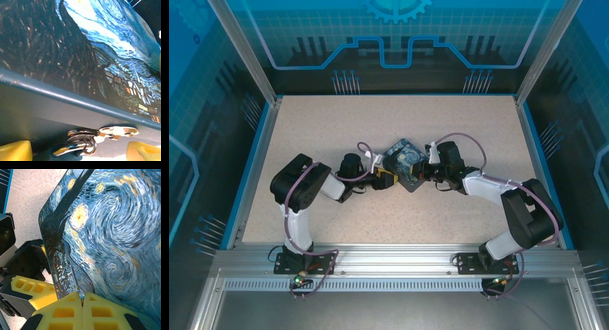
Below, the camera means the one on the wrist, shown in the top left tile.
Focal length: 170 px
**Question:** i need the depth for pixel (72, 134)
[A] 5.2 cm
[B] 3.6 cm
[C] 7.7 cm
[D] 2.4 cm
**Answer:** [C] 7.7 cm

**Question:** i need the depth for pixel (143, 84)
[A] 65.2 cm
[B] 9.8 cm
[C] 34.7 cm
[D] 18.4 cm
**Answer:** [B] 9.8 cm

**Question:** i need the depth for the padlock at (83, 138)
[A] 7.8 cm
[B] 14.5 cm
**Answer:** [A] 7.8 cm

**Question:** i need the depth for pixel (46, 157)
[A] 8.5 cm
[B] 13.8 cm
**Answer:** [A] 8.5 cm

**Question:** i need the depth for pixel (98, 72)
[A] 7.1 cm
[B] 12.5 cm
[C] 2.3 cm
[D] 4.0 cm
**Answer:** [A] 7.1 cm

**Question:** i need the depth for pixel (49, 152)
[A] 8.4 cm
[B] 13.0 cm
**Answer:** [A] 8.4 cm

